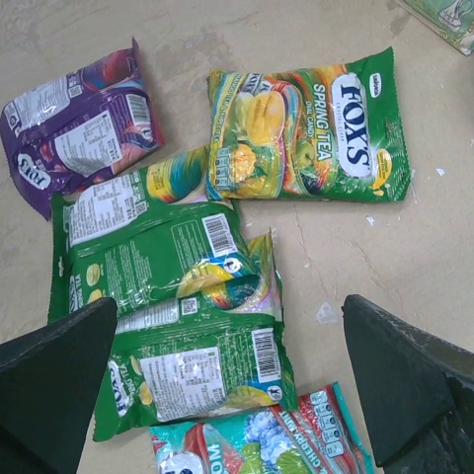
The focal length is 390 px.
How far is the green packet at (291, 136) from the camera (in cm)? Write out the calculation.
Real span ≈ 15.6 cm
Edge pixels: (210, 147), (401, 123)
Span in pixels = √((401 − 210)² + (147 − 123)²) = 193 px
Distance = focal length × real span / span in pixels = 390 × 15.6 / 193 = 31.5 cm
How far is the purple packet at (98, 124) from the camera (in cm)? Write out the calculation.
Real span ≈ 14.6 cm
Edge pixels: (10, 168), (149, 100)
Span in pixels = √((149 − 10)² + (168 − 100)²) = 155 px
Distance = focal length × real span / span in pixels = 390 × 14.6 / 155 = 36.7 cm
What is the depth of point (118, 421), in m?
0.286
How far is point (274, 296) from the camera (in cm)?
28.7
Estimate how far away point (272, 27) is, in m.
0.375
